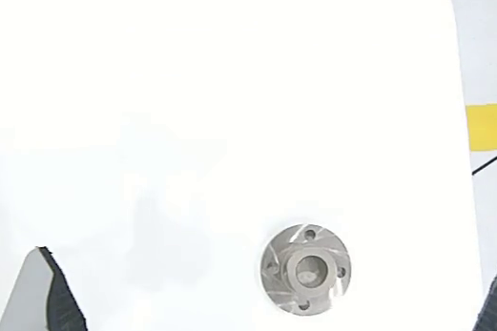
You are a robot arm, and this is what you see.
the round silver metal flange at 303,264 span across: 2.2 in
